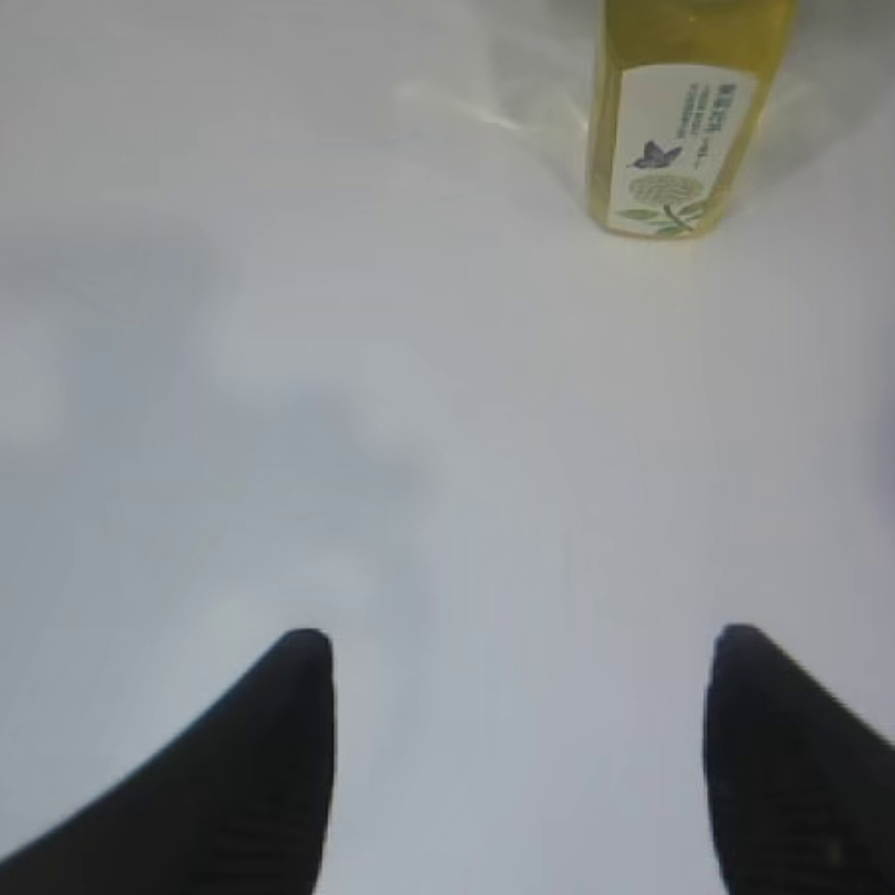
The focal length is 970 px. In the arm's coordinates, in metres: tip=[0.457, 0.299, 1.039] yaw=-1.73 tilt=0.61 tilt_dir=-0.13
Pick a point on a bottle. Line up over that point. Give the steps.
Bottle: pixel (684, 117)
Spot straight below the gripper: (520, 686)
Offset right in the image: about 0.055 m
Offset up in the image: about 0.190 m
Image right, in the arm's axes = (cos(yaw), sin(yaw)) = (cos(-1.73), sin(-1.73)) = (-0.159, -0.987)
Image up, in the arm's axes = (-sin(yaw), cos(yaw)) = (0.987, -0.159)
Move = offset right * image right + offset up * image up = 0.055 * (-0.159, -0.987) + 0.190 * (0.987, -0.159) = (0.179, -0.084) m
Target = tip + move = (0.457, 0.299) + (0.179, -0.084) = (0.636, 0.215) m
Distance to move = sqrt(0.179^2 + (-0.084)^2) = 0.198 m
Lined up before the move (within 0.02 m)? 0.198 >= 0.02, so no
